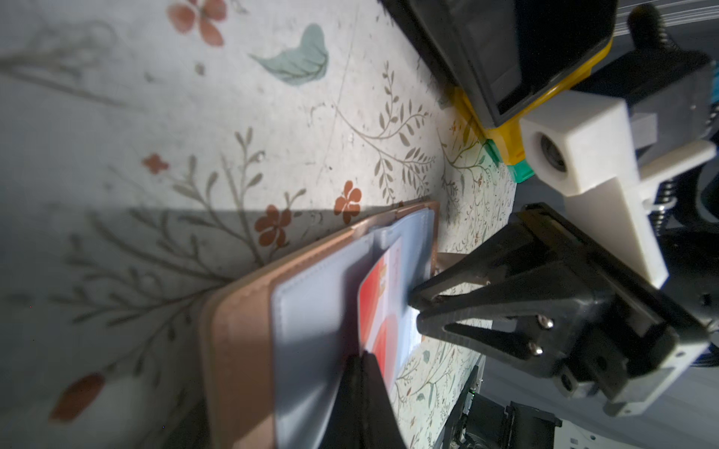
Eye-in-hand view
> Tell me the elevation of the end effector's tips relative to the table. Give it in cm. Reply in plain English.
I'd estimate 1.7cm.
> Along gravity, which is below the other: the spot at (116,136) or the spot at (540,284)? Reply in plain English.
The spot at (116,136) is lower.
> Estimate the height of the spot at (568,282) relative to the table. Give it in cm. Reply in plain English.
Its height is 7.8cm.
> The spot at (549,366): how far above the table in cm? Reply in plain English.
Its height is 7.9cm.
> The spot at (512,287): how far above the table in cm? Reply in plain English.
Its height is 5.8cm.
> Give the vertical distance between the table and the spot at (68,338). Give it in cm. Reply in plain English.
It's 0.0cm up.
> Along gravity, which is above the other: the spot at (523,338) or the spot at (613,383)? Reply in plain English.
It's the spot at (613,383).
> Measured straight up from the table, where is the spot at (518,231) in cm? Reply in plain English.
It's 5.4cm up.
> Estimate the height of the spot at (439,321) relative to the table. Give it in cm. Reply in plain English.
It's 2.9cm up.
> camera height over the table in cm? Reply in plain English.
The camera is at 6.4cm.
